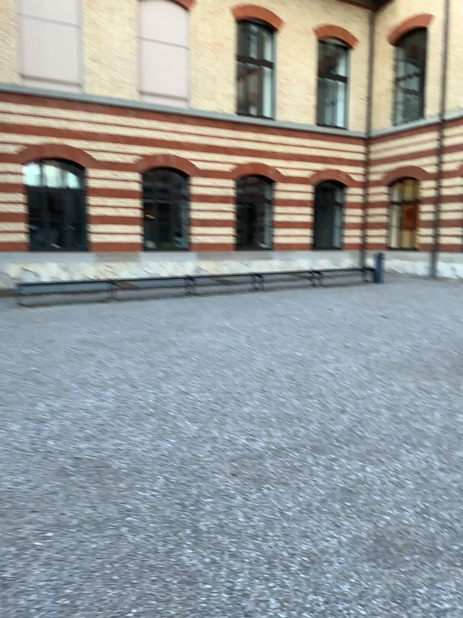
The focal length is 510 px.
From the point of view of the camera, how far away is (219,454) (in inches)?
142

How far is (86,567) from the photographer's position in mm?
2377

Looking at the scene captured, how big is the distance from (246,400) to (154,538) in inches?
87.1

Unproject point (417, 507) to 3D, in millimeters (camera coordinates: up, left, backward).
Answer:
(-1171, -1069, -2916)

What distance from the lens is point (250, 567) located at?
2398mm

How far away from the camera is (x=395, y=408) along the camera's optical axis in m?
4.51

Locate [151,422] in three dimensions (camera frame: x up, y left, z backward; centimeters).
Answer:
(-99, 65, -419)

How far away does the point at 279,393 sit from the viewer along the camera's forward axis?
492 cm

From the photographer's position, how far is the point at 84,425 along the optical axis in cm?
411

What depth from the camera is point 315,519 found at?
2.78m

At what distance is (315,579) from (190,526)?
28.1 inches

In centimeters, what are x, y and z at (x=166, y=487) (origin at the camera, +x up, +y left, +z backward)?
(-113, 39, -312)

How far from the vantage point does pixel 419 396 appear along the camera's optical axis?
15.8 ft

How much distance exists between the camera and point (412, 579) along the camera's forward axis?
2.32m

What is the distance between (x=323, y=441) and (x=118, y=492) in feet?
5.12

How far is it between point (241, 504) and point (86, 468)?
111 cm
